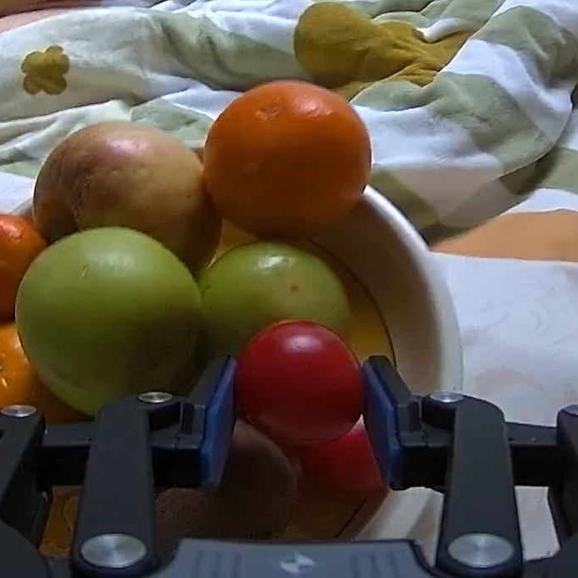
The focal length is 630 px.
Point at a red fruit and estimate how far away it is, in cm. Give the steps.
Pixel: (296, 378)
Endpoints: (289, 321), (308, 444)
Size in pixels = sqrt((308 - 289)**2 + (444 - 321)**2) = 124 px
True size ~ 2.7 cm
Depth = focal length * true size / size in pixels = 630 * 2.7 / 124 = 13.7 cm
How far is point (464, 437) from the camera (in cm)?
8.5
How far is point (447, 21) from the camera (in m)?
0.653
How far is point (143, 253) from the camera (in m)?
0.160
